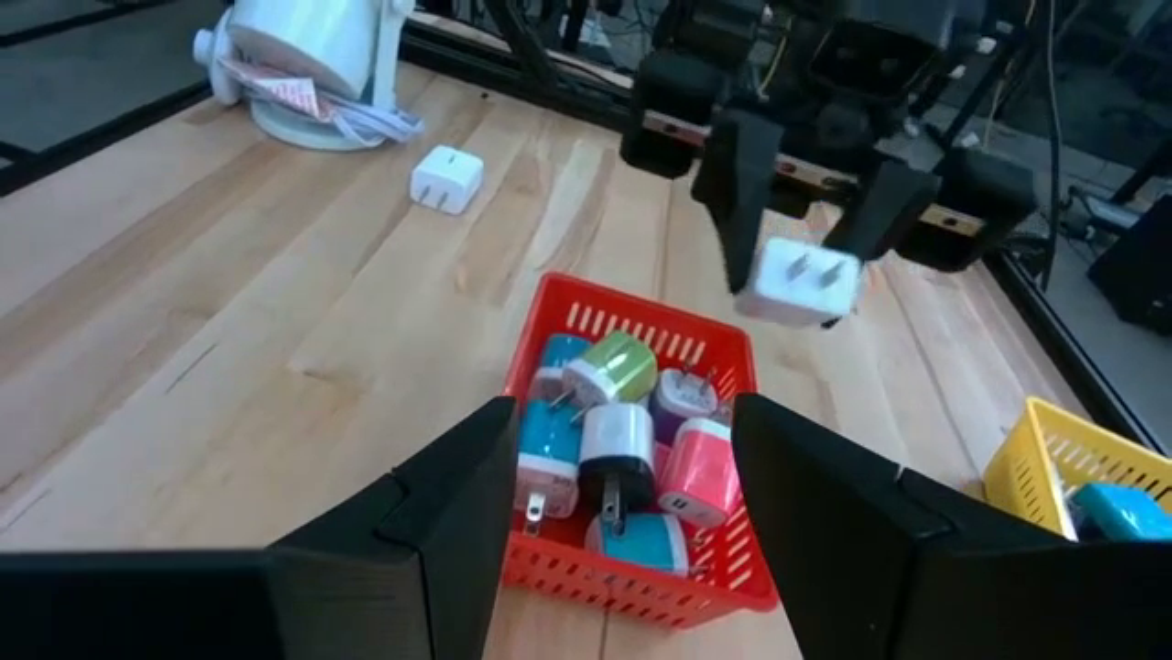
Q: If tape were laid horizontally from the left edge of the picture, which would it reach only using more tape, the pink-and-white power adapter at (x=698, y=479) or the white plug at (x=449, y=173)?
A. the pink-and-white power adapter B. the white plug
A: A
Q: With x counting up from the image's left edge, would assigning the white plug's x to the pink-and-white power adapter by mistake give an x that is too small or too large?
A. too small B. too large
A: A
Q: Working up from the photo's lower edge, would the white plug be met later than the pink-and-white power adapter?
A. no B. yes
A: B
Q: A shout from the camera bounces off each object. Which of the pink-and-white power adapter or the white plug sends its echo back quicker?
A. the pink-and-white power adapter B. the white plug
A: A
